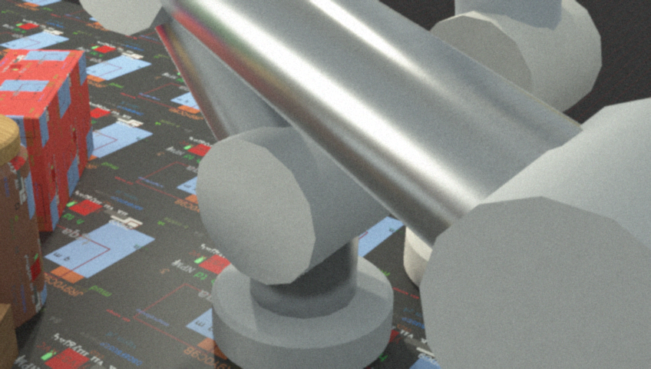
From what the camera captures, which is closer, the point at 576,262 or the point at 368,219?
the point at 576,262

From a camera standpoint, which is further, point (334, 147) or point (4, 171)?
point (4, 171)

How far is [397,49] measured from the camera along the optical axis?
1.219 feet

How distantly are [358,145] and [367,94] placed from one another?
0.02 m

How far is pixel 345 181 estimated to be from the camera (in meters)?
0.53

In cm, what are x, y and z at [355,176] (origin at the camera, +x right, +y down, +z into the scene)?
(1.3, -0.4, 38.4)

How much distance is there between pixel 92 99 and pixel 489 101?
2.420ft

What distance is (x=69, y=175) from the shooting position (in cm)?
78.6

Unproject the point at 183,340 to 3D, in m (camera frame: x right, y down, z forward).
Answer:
(-0.098, 0.108, 0.613)

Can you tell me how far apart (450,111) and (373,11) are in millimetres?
86

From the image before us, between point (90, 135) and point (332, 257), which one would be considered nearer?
point (332, 257)

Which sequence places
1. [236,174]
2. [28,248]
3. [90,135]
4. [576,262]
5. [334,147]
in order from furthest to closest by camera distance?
[90,135], [28,248], [236,174], [334,147], [576,262]

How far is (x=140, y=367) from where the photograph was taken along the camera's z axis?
1.922ft

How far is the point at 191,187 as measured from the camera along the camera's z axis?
814mm

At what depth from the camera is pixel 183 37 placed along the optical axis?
544mm

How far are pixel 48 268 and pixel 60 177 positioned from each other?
0.10 meters

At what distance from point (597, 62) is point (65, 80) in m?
0.44

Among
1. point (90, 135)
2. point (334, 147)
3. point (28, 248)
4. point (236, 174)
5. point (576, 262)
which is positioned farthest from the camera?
point (90, 135)

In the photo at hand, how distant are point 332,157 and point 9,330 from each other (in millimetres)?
294

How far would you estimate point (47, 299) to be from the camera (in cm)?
65.1

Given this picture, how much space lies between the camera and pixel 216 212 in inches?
22.05

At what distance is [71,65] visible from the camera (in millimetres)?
795

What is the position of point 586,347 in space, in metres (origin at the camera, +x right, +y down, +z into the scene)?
(0.079, 0.049, 0.267)
